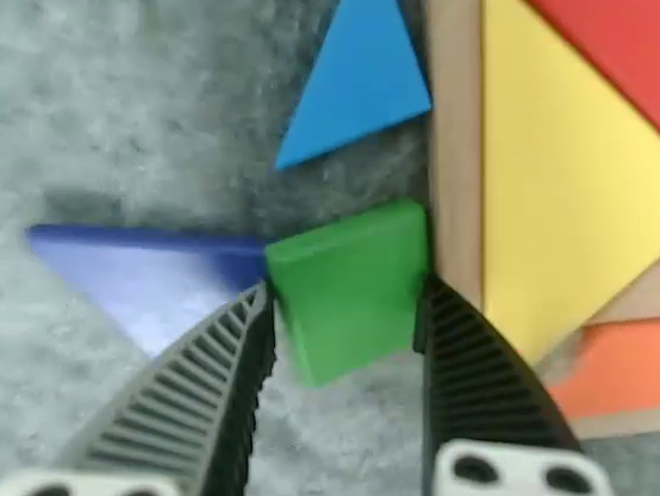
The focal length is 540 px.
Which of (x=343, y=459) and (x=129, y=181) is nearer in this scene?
(x=129, y=181)

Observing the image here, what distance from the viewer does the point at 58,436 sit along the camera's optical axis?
0.480 ft

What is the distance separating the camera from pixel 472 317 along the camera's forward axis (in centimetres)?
10.8

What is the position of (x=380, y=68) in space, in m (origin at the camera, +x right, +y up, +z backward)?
(0.010, 0.034, -0.101)

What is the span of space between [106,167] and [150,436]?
0.061m

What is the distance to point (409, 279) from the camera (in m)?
0.117

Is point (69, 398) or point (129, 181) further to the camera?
point (69, 398)

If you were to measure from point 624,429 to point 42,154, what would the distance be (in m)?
0.150

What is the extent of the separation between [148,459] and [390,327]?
0.060 m

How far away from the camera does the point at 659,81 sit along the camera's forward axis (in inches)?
3.99

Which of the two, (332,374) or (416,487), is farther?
(416,487)

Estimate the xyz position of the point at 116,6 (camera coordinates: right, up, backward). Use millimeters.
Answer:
(-42, 47, -105)

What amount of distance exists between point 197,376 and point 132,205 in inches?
1.81

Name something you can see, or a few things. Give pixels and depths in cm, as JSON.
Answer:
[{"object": "green square", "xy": [349, 290], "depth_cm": 11.4}, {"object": "light blue triangle", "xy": [362, 67], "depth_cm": 10.1}]

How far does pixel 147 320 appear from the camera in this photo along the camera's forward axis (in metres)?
0.120

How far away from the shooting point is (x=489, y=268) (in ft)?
0.384

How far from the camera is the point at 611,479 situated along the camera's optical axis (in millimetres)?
152

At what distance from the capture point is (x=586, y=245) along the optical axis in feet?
0.377
